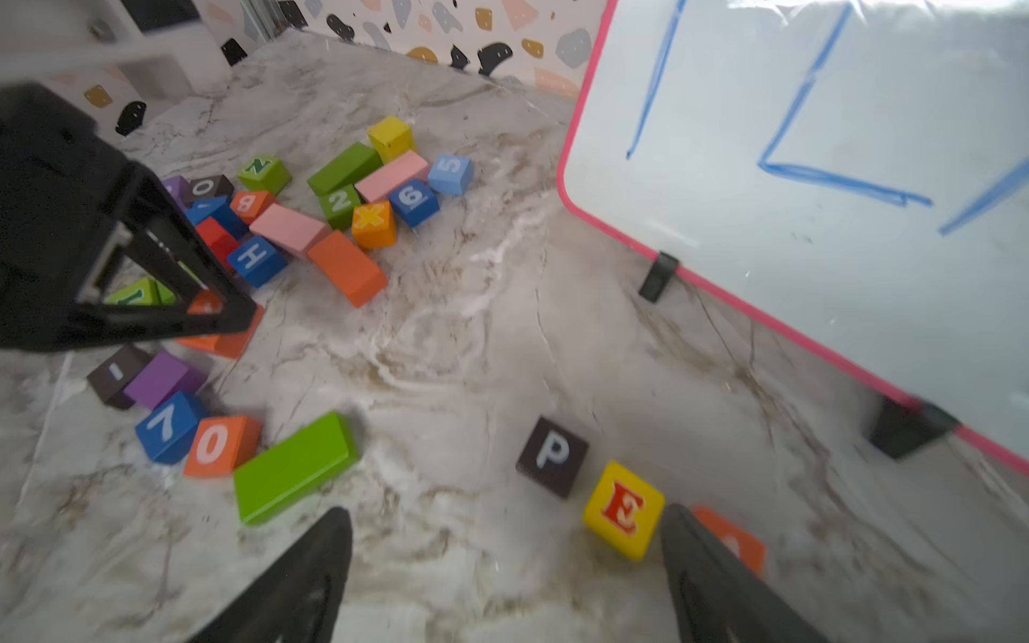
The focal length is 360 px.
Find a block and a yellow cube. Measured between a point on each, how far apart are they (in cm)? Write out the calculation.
Block: at (291, 470), depth ≈ 19.5 cm
Yellow cube: at (627, 503), depth ≈ 17.0 cm
Difference in the image plane ≈ 17.3 cm
Depth difference = 19.5 - 17.0 = 2.5 cm
Distance = sqrt(difference in the image plane^2 + depth difference^2) = sqrt(17.3^2 + 2.5^2) = 17.5 cm
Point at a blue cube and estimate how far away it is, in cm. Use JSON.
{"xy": [166, 432], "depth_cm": 21.2}
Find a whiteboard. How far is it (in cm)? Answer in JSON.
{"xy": [823, 172], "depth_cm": 17.3}
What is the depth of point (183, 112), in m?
0.42
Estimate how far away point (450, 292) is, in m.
0.26
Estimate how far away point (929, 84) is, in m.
0.15
